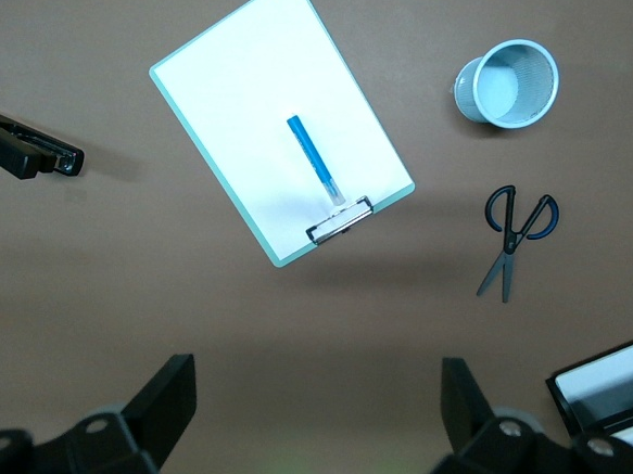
**my fingertips and the blue marker at x=295, y=124, less than 92 centimetres apart? (yes/no)**
Yes

